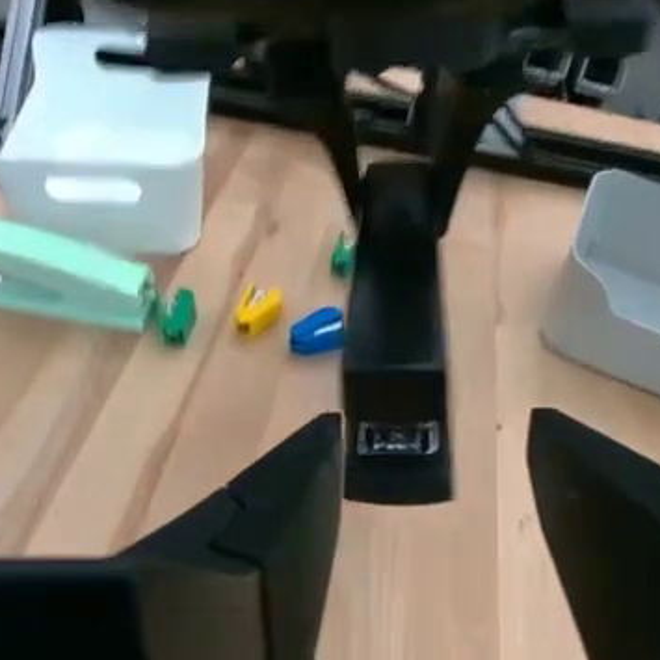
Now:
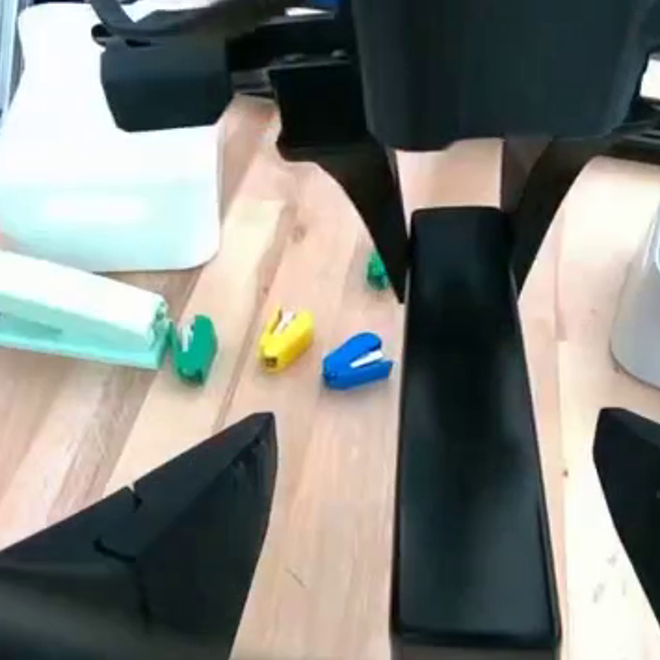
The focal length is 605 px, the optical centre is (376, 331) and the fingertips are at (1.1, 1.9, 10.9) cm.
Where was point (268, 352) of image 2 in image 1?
[242, 319]
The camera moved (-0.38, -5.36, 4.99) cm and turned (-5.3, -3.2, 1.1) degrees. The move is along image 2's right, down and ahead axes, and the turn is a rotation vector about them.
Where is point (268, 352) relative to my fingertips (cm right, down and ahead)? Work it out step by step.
In image 1: (242, 319)
Lens distortion: small
With the camera's turn undone = (242, 319) rotated by (5.3, 3.2, -1.1) degrees = (276, 265)
Parallax in y = 265 − 352 = -87 px
Pixels from centre = 265 − 331 = -66 px
Depth = (focal length × move down − pixels from centre × move ahead) / parallax = (605 × (-5.36) − (-66) × 4.99) / (-87) = (-3242.8 − (-329.34)) / (-87) = -2913.46 / (-87) = 33.5 cm
Right of the camera = (x − centre x) × depth / focal length = (268 − 376) × 33.5 / 605 = -6.0 cm
Down from the camera = (y − centre y) × depth / focal length = (352 − 331) × 33.5 / 605 = 1.2 cm
From the fingertips = (right, down, depth) − fingertips = (-6.0, 1.2, 33.5) − (1.1, 1.9, 10.9) = (-7.1, -0.7, 22.6) cm
If I closed now, would that point be between the fingertips? no
